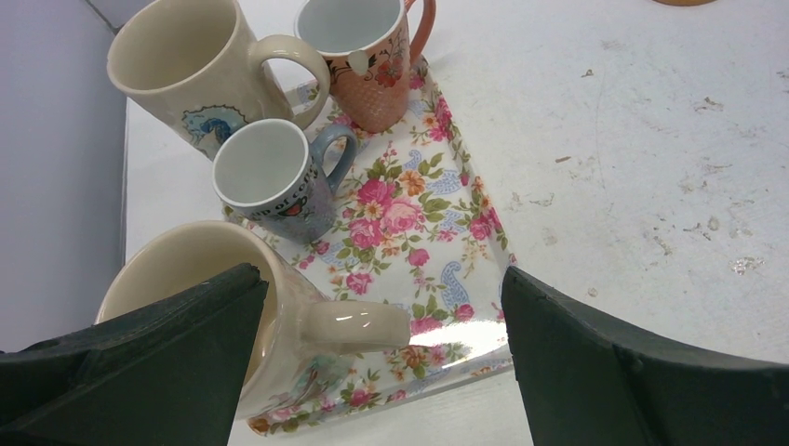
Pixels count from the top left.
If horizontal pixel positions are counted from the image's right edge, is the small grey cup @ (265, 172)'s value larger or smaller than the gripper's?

larger

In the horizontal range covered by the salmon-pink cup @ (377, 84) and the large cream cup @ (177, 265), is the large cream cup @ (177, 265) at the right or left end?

left

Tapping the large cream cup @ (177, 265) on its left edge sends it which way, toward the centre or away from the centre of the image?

toward the centre

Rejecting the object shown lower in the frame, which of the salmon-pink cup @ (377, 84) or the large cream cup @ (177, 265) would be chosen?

the salmon-pink cup

